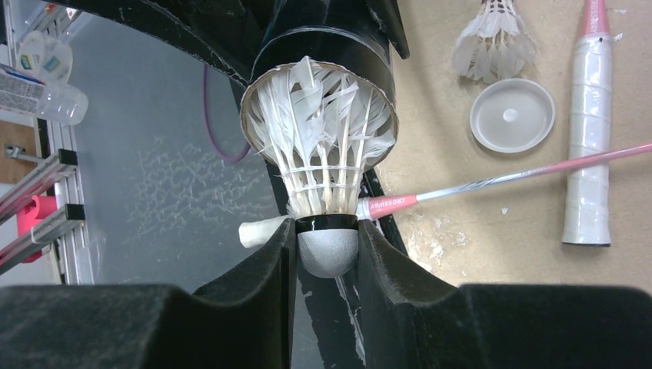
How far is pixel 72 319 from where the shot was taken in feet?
0.104

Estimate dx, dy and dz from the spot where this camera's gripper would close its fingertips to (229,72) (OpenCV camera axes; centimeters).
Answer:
(-5.0, -7.5, 1.9)

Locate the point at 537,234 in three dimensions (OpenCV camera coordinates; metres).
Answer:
(0.174, 0.038, 0.282)

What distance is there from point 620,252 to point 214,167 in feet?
1.432

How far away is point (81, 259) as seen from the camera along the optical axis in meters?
0.576

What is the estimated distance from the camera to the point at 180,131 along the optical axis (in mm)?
488

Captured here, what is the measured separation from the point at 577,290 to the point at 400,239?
0.307 metres

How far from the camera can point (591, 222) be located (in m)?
0.246

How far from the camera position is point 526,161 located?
28.9cm

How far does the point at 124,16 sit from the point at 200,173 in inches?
13.61

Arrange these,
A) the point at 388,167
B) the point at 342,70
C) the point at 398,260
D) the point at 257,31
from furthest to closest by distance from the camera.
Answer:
1. the point at 388,167
2. the point at 257,31
3. the point at 342,70
4. the point at 398,260

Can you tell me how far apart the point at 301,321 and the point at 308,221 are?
274mm

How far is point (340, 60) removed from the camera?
0.124 meters

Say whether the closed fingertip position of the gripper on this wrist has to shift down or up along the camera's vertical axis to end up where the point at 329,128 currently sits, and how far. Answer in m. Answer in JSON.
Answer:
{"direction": "up", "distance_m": 0.038}

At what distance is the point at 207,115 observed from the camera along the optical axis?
18.34 inches

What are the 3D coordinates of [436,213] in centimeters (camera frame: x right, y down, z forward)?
(10.0, 2.2, 32.2)

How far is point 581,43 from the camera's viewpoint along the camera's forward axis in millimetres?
262

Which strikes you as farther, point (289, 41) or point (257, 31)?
point (257, 31)

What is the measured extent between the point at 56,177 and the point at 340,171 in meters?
0.716

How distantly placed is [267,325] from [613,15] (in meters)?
0.359

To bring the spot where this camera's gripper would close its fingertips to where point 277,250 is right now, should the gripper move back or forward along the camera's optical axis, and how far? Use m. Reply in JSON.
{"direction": "back", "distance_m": 0.048}

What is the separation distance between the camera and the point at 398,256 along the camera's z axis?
0.098 m

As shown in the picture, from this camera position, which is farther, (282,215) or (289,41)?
(282,215)

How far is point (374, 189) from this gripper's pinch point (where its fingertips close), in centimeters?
20.8

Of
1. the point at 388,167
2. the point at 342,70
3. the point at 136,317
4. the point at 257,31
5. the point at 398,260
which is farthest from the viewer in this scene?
the point at 388,167

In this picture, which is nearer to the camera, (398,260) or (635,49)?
(398,260)

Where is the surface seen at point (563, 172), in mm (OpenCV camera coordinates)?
(192, -15, 275)
